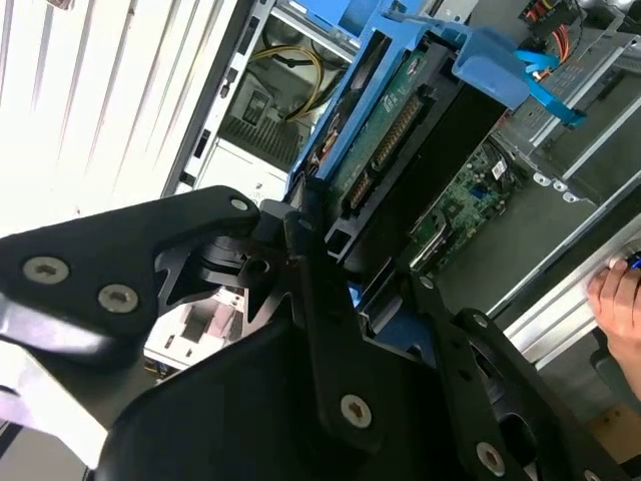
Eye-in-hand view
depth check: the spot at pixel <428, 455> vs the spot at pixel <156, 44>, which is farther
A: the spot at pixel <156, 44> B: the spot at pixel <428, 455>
A
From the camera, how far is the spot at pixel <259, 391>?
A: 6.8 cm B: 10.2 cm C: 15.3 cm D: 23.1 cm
A
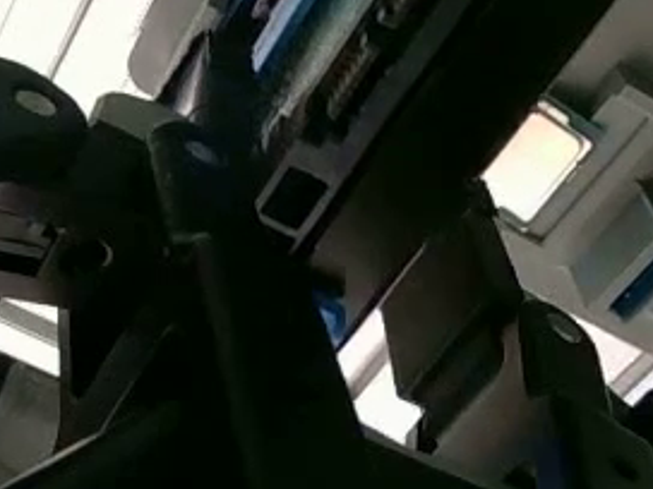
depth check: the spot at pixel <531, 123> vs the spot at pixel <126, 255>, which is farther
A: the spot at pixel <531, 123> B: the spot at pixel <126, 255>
A
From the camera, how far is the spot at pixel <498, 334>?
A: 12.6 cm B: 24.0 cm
A
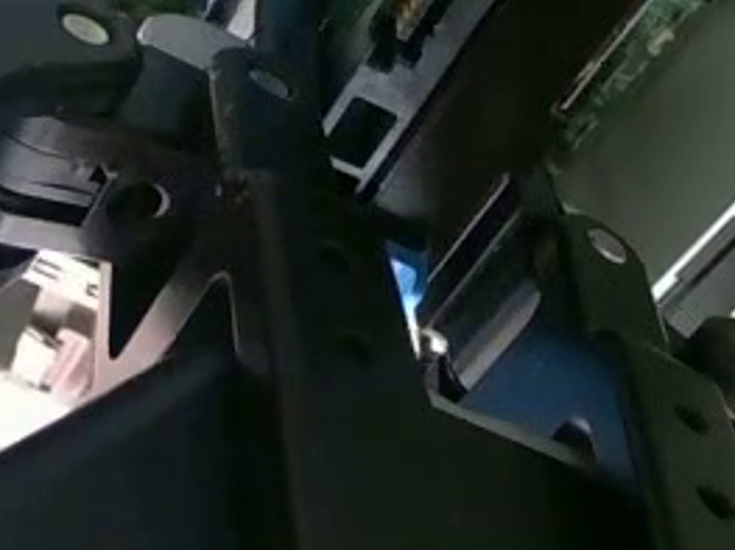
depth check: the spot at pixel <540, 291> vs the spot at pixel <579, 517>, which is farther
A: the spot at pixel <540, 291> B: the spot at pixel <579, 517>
A
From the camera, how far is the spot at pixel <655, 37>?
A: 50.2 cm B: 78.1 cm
A
